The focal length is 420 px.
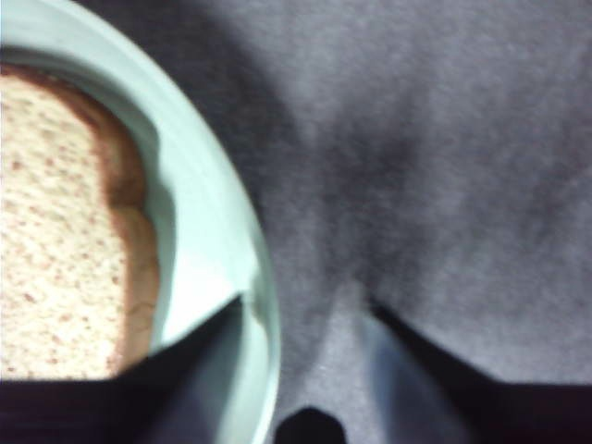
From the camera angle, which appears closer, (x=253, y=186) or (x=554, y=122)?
(x=554, y=122)

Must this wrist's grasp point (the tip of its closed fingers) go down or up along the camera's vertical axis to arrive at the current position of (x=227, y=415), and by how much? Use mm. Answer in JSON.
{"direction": "down", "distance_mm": 25}

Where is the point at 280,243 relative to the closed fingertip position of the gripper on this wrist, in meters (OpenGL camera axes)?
(-0.007, 0.018, -0.003)

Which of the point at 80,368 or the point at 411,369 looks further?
the point at 80,368

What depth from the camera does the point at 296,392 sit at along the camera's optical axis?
0.490ft

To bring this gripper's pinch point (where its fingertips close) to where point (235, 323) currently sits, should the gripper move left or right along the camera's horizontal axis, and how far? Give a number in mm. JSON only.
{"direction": "left", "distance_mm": 17}

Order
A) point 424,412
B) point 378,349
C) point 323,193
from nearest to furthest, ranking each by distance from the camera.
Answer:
point 424,412 < point 378,349 < point 323,193

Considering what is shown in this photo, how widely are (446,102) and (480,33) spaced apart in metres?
0.018

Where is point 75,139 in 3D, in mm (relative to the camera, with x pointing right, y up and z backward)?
(-68, 24, -126)

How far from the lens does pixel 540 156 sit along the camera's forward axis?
4.30 inches

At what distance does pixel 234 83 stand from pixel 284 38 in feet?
0.066

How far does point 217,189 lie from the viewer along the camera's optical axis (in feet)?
0.435

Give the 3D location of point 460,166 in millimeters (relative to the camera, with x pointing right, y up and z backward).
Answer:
(43, 15, -115)

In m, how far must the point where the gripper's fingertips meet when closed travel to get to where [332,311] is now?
0.011

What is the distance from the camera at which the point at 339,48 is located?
0.116 m

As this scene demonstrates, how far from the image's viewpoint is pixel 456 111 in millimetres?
112

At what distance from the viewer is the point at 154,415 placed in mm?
63

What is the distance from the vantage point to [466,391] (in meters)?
0.066

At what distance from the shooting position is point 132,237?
13.4 centimetres

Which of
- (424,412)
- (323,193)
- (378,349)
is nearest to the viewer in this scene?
(424,412)

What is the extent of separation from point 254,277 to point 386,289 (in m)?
0.041

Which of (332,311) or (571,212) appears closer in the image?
(571,212)

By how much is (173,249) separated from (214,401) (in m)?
0.069

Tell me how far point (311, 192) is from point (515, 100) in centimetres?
6.1

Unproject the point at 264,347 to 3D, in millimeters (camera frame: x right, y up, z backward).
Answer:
(-13, -41, -134)

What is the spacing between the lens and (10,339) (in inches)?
5.87

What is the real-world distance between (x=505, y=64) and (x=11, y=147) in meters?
0.146
